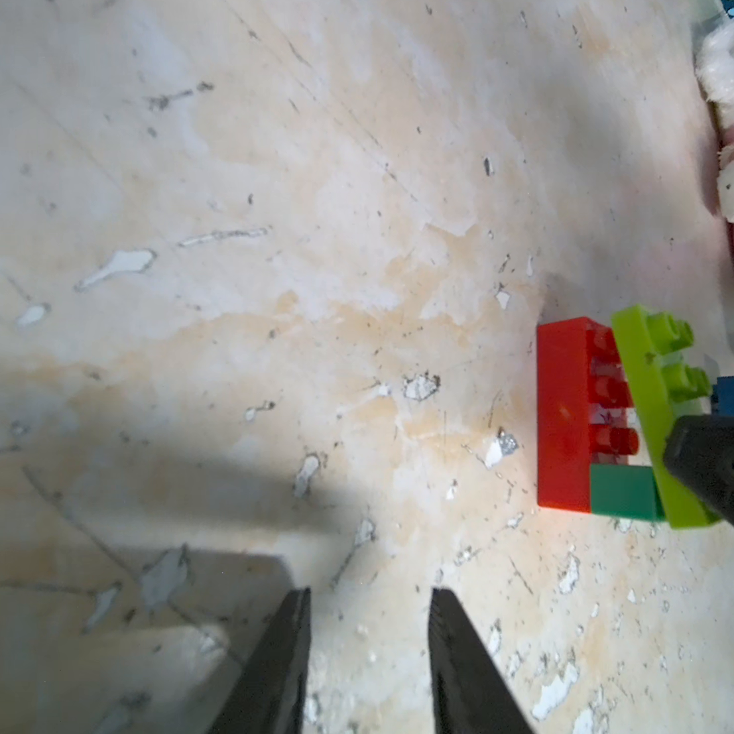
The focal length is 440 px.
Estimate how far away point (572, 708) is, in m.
0.16
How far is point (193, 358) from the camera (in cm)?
9.1
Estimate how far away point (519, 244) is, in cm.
17.1
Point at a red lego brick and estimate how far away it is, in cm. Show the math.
Location: (580, 369)
Edges: (587, 318), (589, 512)
Size in pixels = √((589 − 587)² + (512 − 318)²) = 194 px
Real size ≈ 6.3 cm
Depth = focal length × real size / size in pixels = 440 × 6.3 / 194 = 14.3 cm
